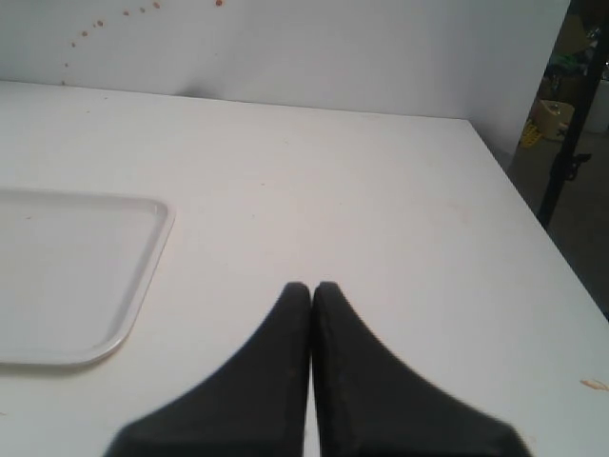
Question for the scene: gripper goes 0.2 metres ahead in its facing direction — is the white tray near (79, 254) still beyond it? Yes.
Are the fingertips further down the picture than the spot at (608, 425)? No.
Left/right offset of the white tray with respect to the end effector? Left: 0.186 metres.
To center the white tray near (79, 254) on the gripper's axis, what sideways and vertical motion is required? Left: 0.186 metres, down: 0.100 metres.
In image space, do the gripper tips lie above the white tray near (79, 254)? No.
